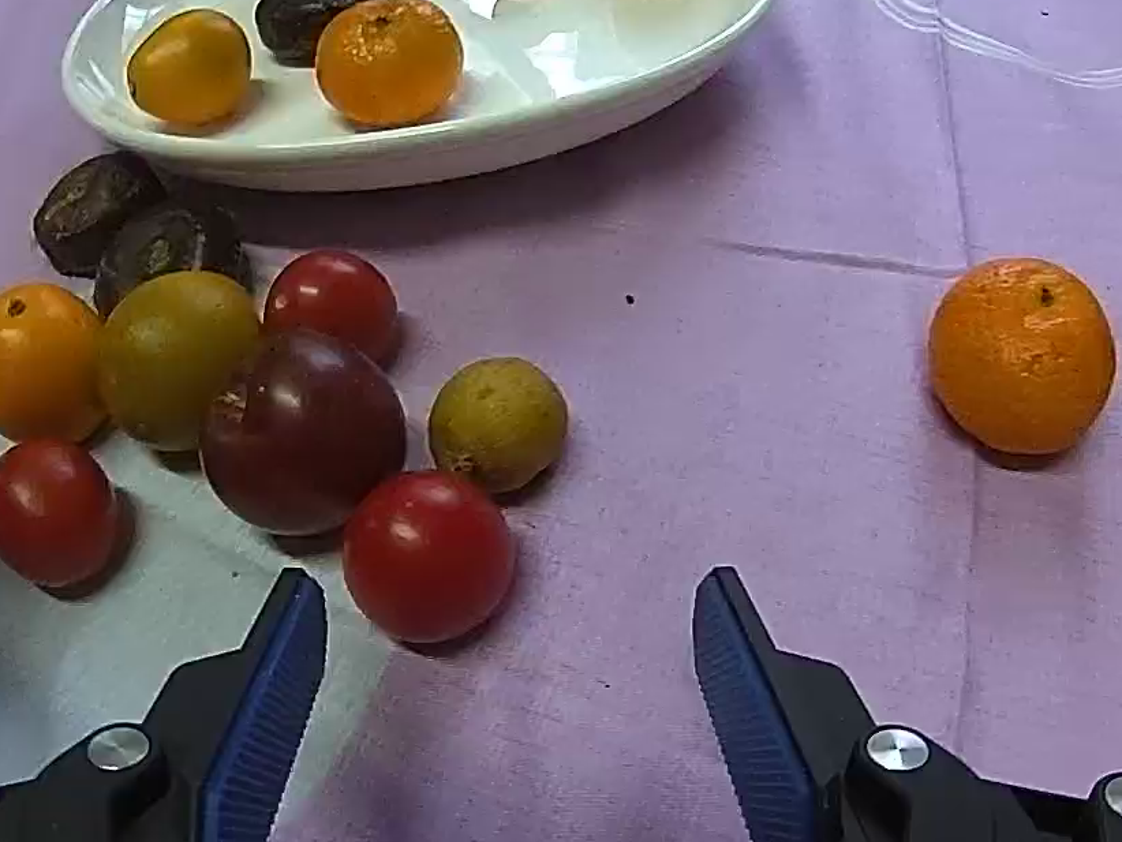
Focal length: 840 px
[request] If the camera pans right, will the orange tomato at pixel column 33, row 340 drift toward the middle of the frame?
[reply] No
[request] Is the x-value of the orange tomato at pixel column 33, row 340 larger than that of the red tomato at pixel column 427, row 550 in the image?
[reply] No
